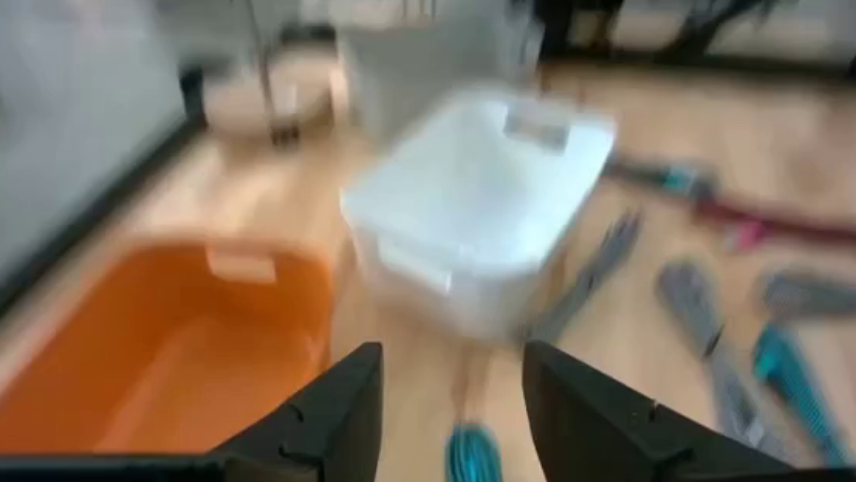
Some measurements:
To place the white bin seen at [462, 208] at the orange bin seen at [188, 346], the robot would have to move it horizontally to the left in the image.
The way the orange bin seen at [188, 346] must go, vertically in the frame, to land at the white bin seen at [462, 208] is up.
